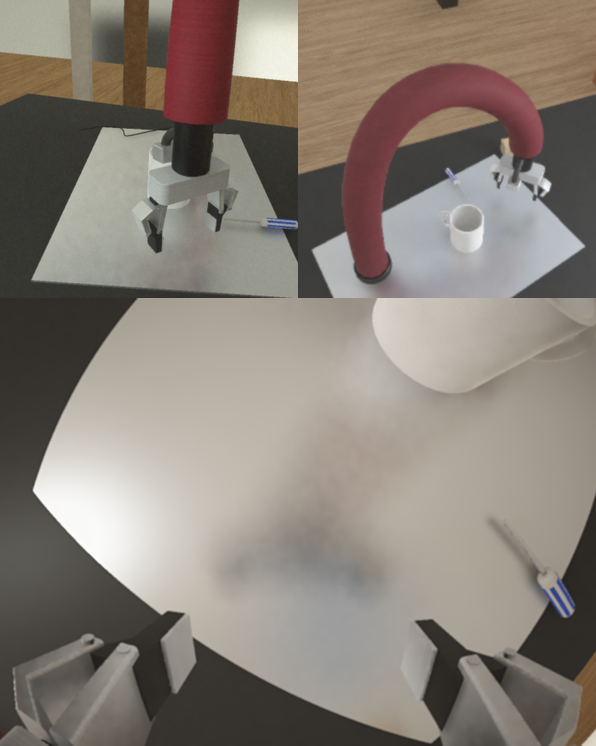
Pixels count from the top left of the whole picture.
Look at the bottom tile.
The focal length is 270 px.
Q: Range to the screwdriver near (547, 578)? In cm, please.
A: 12.6 cm.
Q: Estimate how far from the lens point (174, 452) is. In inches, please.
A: 5.2 in.
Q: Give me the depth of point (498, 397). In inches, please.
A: 4.9 in.
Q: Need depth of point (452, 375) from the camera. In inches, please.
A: 4.1 in.
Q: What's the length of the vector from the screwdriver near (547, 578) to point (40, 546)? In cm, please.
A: 36.3 cm.
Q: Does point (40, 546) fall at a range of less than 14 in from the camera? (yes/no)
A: Yes.
